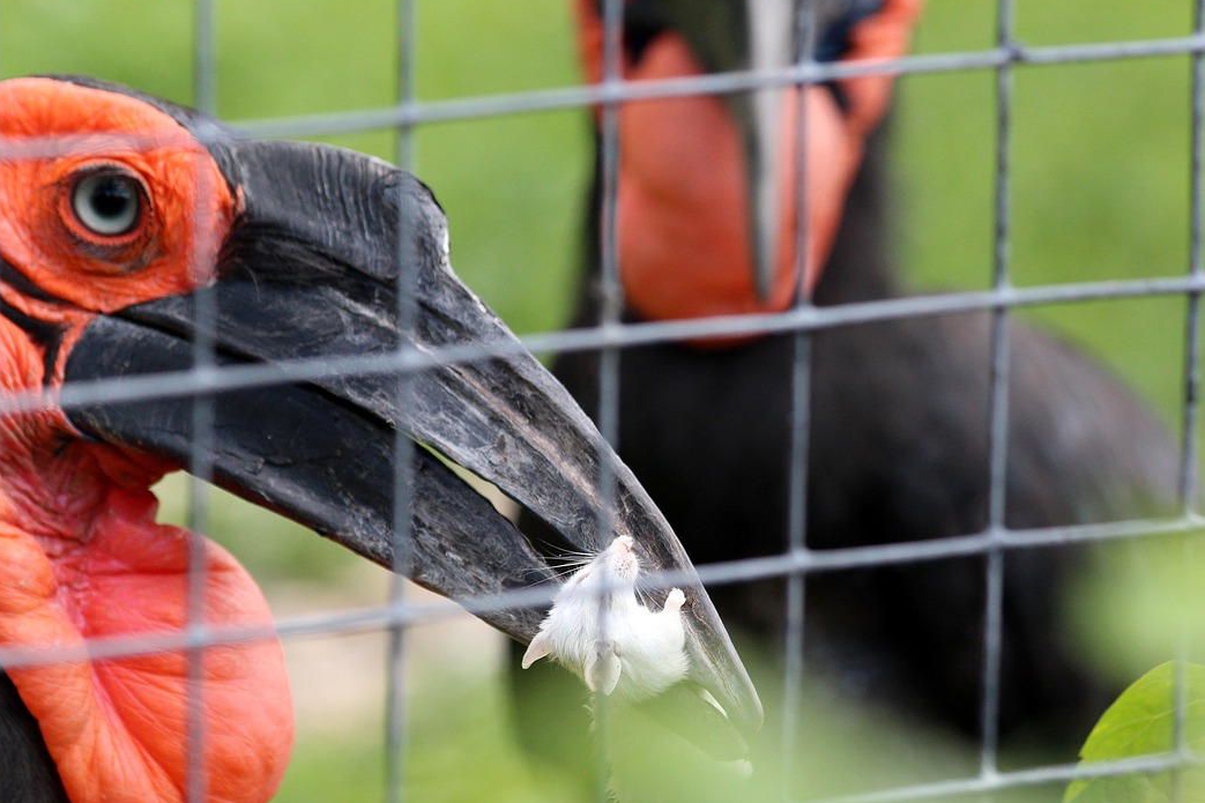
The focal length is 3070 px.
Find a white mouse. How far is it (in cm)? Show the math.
Pixel: (614, 627)
Edge pixels: (564, 584), (675, 683)
Size in pixels = sqrt((675 - 564)^2 + (683 - 584)^2) = 149 px
Real size ≈ 4.2 cm
Depth = focal length * real size / size in pixels = 3070 * 4.2 / 149 = 86.5 cm
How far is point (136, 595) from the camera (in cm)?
95.1
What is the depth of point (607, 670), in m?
0.870
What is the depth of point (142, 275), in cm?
91.8
